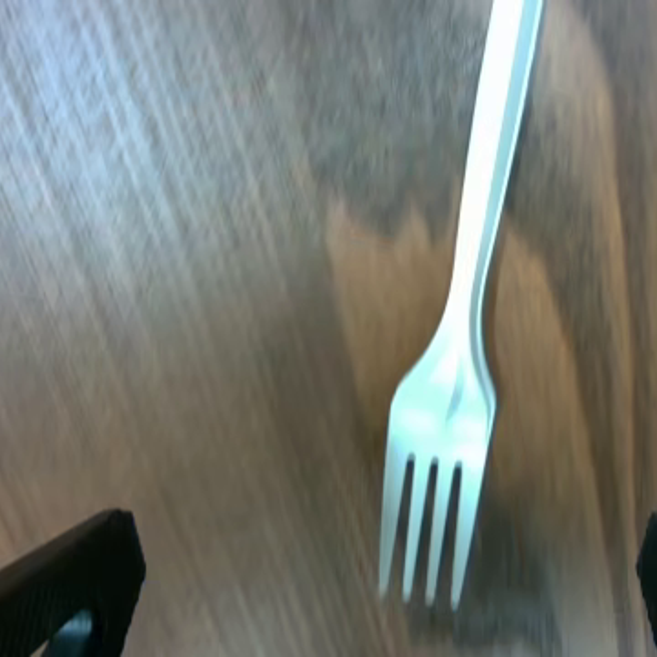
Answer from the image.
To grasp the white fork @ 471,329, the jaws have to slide right.
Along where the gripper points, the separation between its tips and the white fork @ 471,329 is 6.5 centimeters.
